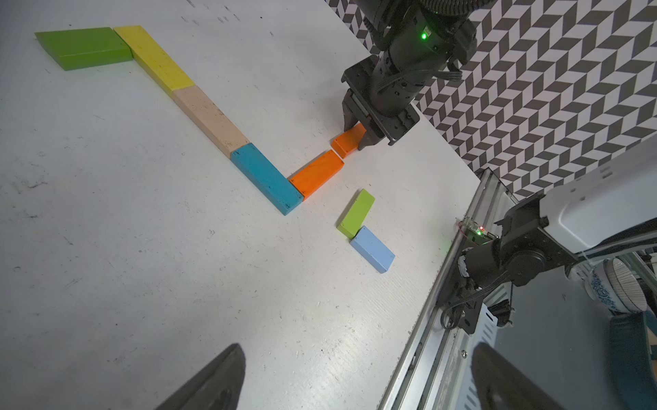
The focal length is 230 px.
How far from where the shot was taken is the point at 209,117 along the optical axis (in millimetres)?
269

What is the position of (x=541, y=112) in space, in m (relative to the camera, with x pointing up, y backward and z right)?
(0.206, -0.475, 0.401)

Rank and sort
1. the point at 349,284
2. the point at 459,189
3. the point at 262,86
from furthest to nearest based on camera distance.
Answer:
the point at 459,189 > the point at 262,86 > the point at 349,284

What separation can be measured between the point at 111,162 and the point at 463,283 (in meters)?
0.440

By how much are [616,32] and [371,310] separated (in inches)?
22.13

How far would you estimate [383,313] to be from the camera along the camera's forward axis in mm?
291

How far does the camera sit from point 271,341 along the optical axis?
221 mm

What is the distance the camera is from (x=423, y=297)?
33.2 centimetres

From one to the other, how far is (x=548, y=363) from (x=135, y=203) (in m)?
0.605

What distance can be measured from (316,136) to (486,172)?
451mm

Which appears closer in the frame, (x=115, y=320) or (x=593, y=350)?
(x=115, y=320)

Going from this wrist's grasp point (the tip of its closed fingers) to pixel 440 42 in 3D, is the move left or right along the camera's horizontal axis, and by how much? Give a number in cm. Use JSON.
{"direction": "right", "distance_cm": 8.8}

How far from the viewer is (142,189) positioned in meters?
0.220

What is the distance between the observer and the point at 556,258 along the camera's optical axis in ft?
0.831

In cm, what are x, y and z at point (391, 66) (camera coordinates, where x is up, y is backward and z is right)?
(15.9, -25.8, 5.0)

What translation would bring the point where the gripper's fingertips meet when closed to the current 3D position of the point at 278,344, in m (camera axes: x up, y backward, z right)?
(-0.064, -0.128, -0.067)

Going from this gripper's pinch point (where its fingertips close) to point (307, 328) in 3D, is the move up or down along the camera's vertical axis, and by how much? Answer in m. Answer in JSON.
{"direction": "down", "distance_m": 0.058}

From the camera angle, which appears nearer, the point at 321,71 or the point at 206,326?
the point at 206,326

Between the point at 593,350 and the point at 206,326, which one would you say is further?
the point at 593,350

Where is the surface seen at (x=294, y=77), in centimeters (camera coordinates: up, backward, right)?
(22.3, -38.8, -8.8)

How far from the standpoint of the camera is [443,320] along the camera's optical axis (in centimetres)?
31.6

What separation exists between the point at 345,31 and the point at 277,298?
0.575 meters

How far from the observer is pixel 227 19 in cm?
36.7

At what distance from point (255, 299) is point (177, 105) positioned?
9.14 inches

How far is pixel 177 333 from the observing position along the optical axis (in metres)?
0.192

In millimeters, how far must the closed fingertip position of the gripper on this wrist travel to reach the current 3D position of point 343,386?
180

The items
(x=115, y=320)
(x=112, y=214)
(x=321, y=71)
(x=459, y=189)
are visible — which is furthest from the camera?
(x=459, y=189)
